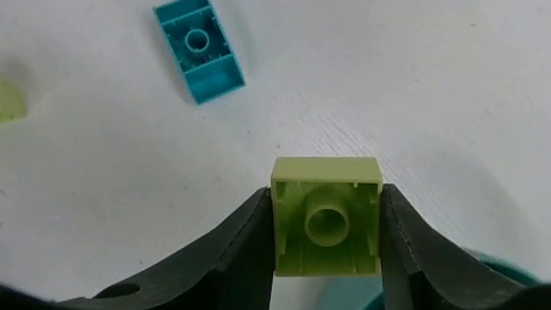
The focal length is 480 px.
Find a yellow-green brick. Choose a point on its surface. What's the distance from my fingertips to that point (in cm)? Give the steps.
Where the fingertips would meet: at (329, 196), depth ≈ 14.9 cm
Yellow-green brick: at (325, 198), depth ≈ 14.3 cm
Ahead = object depth - fingertip depth = 14.3 - 14.9 = -0.6 cm
Right of the fingertips ≈ -0.1 cm
Down from the fingertips ≈ 0.0 cm
Straight-line distance = √(ahead² + right² + down²) = √((-0.6)² + (-0.1)² + 0.0²) = 0.6 cm
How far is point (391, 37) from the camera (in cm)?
33.6
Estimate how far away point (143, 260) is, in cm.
29.4
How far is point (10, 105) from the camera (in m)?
0.269
